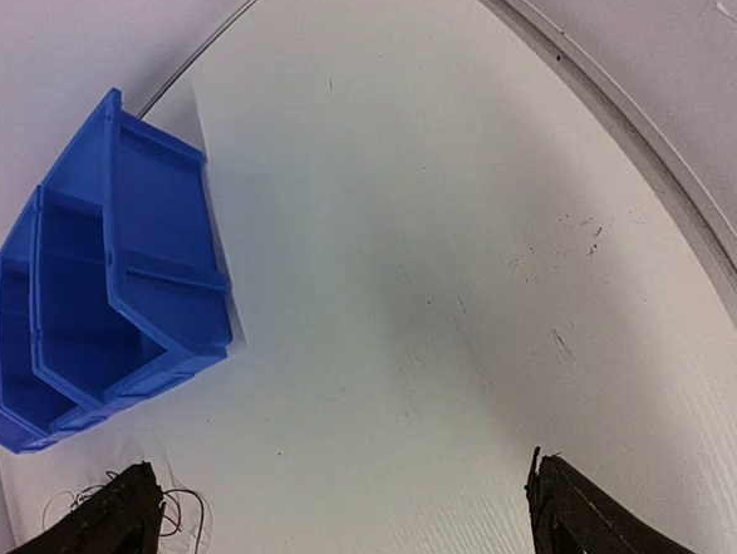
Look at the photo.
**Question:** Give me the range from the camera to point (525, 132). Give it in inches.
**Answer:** Approximately 9.8 inches

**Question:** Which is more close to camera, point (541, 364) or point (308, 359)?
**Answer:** Point (541, 364)

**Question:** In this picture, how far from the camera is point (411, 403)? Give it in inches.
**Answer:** Approximately 10.0 inches

